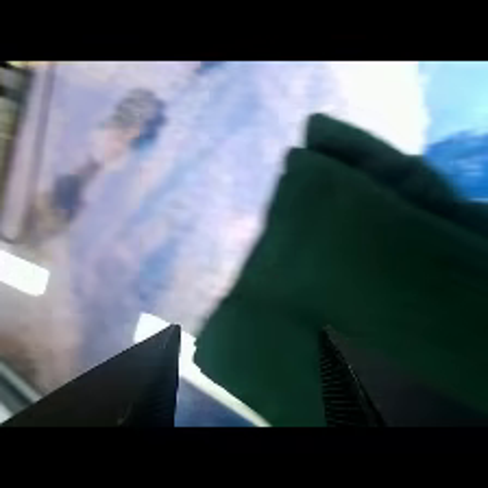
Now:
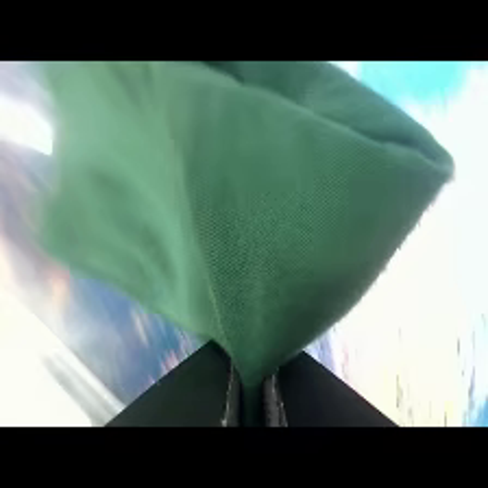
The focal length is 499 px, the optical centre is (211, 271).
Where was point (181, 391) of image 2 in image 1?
on the gripper
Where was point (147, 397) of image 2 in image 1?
on the gripper
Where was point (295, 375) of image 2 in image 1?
on the gripper
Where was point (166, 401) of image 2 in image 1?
on the gripper
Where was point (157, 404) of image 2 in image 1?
on the gripper
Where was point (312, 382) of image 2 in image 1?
on the gripper
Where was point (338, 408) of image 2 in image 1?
on the gripper
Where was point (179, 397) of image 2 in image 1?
on the gripper
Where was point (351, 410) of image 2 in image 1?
on the gripper
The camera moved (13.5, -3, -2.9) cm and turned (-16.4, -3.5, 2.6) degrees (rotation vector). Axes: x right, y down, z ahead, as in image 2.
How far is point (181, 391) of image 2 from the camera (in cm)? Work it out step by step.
Match in image 1: it moves with the camera, so can't triangulate
Depth ≈ 11.8 cm
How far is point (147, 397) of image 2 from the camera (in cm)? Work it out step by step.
Match in image 1: it moves with the camera, so can't triangulate
Depth ≈ 11.8 cm
